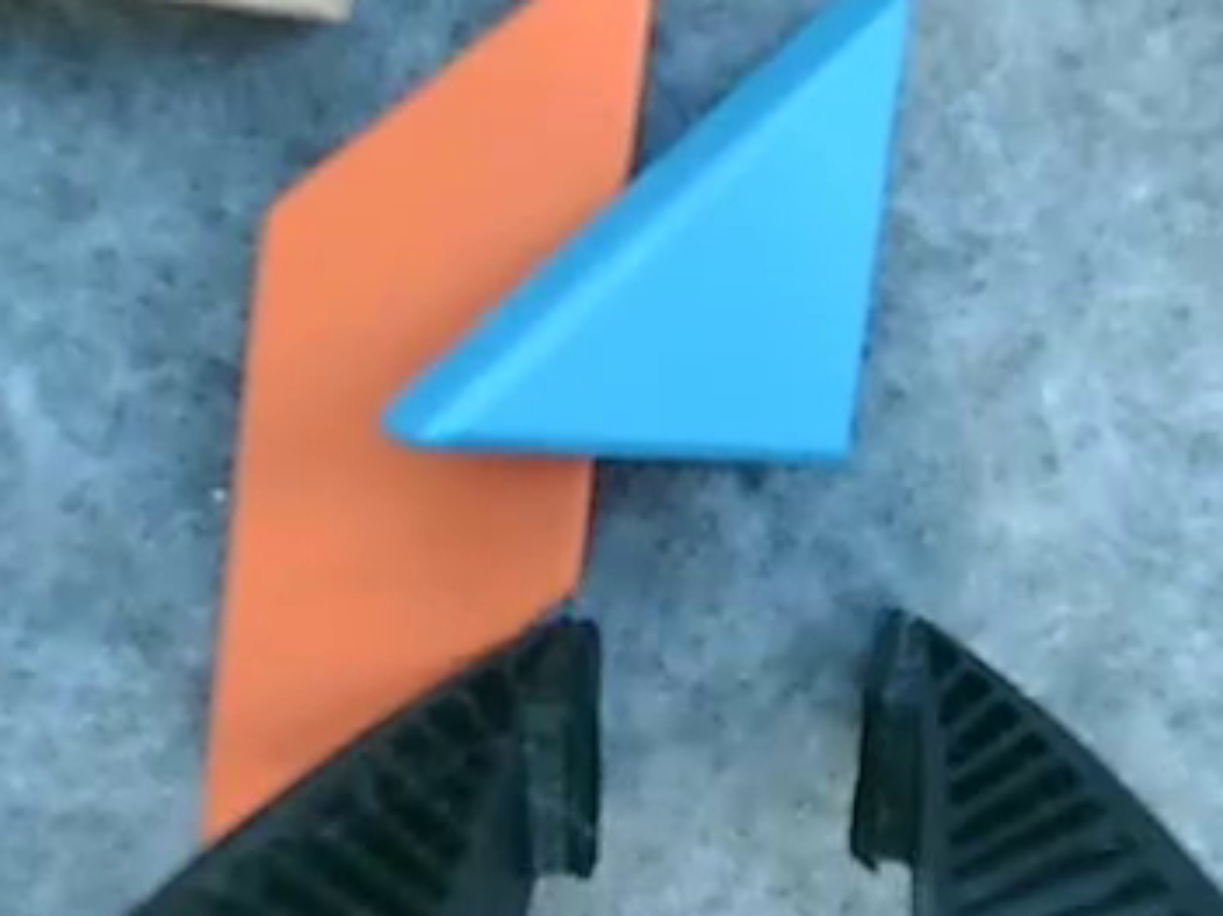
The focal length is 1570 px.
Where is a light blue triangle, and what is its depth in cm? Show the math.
Location: (709, 290)
Opposite edges: (624, 189), (852, 434)
Span in pixels = √((852 − 624)² + (434 − 189)²) = 335 px
Actual span ≈ 2.4 cm
Distance = focal length × actual span / span in pixels = 1570 × 2.4 / 335 = 11.2 cm
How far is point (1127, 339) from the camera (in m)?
0.120
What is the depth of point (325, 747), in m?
0.115
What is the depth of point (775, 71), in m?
0.110
